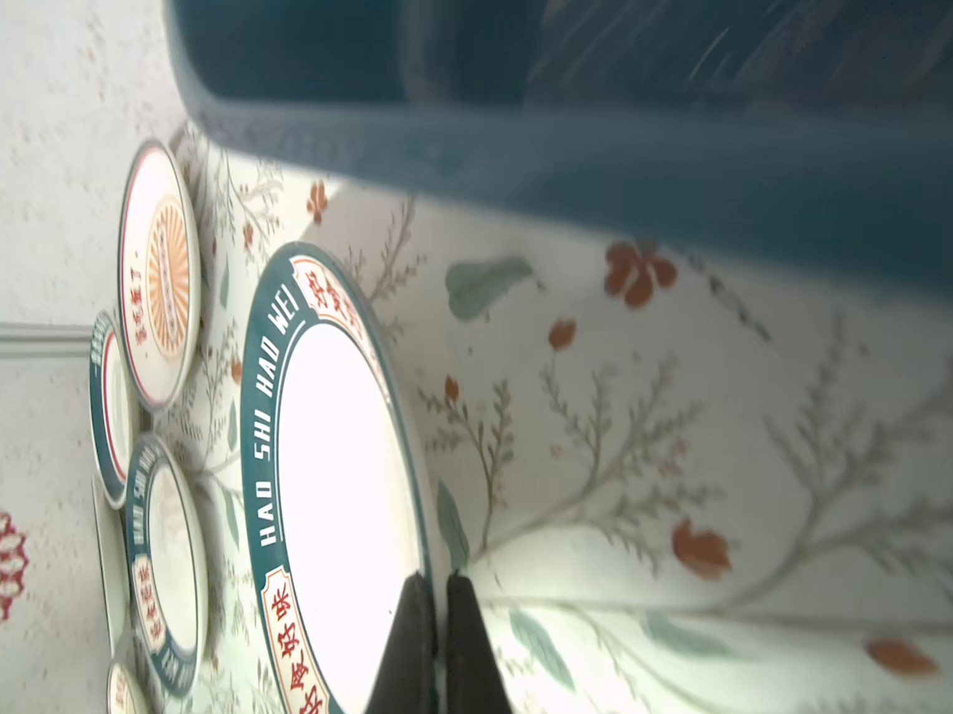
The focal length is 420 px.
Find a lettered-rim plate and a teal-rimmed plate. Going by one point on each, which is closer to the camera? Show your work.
Lettered-rim plate: pixel (176, 660), depth ≈ 32.8 cm
Teal-rimmed plate: pixel (329, 444), depth ≈ 17.0 cm
Comparison: 17.0 < 32.8
Answer: teal-rimmed plate
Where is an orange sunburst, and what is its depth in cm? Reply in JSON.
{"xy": [167, 276], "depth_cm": 30.9}
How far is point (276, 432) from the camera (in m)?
0.199
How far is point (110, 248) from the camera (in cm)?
44.3
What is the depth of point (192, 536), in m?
0.281
